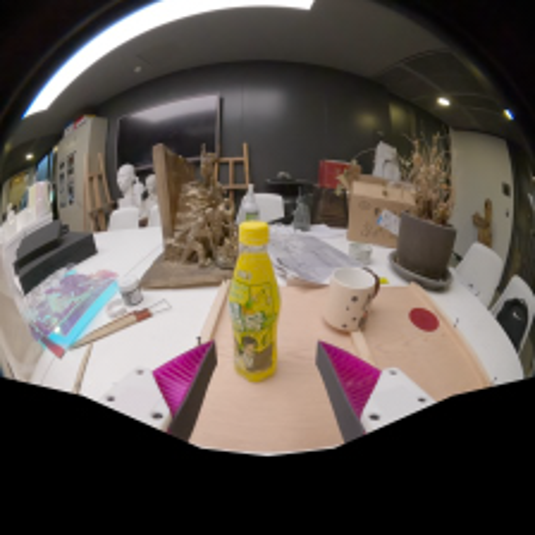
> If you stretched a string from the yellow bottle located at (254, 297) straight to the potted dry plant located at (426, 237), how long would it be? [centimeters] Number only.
55.6
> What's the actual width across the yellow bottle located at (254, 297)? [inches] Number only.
2.1
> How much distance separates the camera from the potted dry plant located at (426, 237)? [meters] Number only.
0.476
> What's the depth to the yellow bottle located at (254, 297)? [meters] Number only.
0.220
